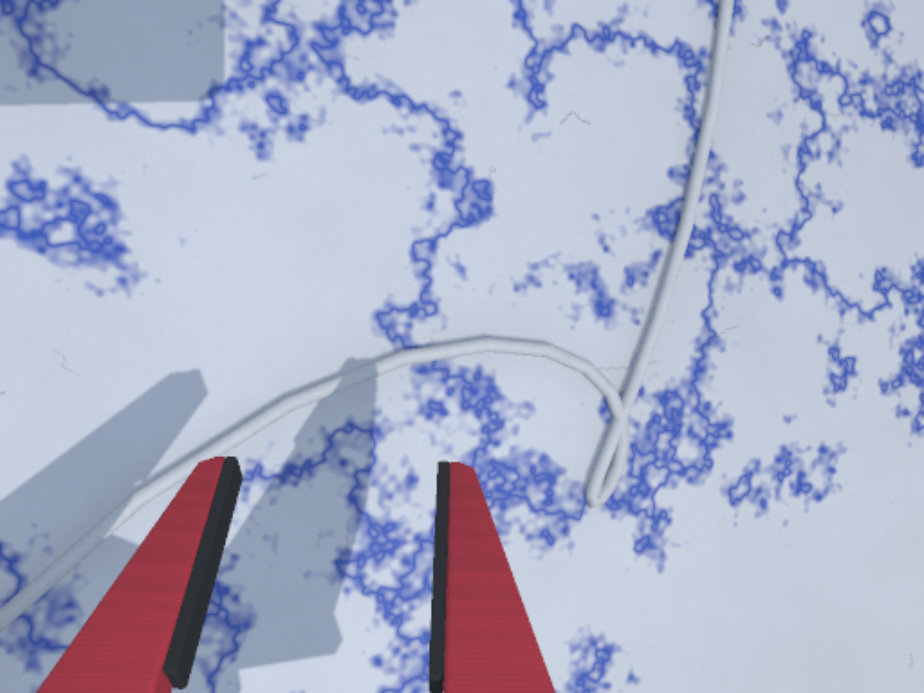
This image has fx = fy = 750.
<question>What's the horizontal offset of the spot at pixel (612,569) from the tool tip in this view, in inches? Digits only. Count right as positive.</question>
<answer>2.3</answer>
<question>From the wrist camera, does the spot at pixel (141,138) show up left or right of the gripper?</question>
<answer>left</answer>
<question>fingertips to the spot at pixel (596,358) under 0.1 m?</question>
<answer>Yes.</answer>
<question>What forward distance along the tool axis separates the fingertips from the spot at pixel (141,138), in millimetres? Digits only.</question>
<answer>67</answer>
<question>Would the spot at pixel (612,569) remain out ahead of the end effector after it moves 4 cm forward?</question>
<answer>No.</answer>
